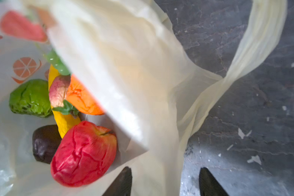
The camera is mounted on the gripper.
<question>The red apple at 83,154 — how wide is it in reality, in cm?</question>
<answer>Just about 6 cm.</answer>
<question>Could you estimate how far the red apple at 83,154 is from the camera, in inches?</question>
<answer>Its depth is about 6 in.</answer>
